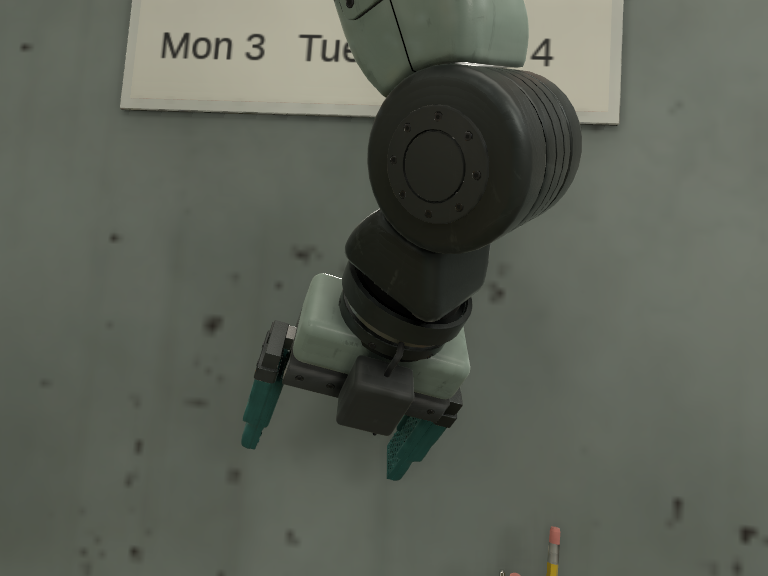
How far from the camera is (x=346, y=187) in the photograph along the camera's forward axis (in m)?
0.41

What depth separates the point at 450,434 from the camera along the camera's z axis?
0.39 meters

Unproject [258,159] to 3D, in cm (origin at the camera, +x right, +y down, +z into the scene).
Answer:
(-11.1, -11.4, 42.3)

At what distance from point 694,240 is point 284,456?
381mm

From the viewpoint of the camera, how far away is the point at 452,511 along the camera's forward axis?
38.5 cm

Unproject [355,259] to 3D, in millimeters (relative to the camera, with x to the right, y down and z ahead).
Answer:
(-13, -13, 225)

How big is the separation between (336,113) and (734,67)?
1.098ft

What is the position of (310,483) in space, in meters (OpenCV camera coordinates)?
(-0.061, 0.163, 0.396)

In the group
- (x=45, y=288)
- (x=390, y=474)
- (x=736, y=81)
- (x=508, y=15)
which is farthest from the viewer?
(x=45, y=288)

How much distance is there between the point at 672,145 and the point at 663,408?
21.5 centimetres

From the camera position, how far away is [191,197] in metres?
0.42

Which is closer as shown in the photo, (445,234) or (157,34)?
(445,234)

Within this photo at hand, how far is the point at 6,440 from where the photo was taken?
421 mm

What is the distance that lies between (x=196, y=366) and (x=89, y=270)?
133 mm

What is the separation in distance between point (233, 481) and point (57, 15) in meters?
0.46

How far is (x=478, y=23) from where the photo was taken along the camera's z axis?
0.545 ft

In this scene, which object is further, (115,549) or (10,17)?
(10,17)

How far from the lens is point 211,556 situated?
0.40 meters

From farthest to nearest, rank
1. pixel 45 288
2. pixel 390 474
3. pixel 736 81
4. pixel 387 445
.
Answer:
pixel 45 288 > pixel 736 81 > pixel 387 445 > pixel 390 474

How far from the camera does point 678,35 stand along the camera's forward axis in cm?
40.2

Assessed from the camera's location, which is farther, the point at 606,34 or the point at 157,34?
the point at 157,34

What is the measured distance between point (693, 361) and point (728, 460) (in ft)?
0.26

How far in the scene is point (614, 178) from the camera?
396mm
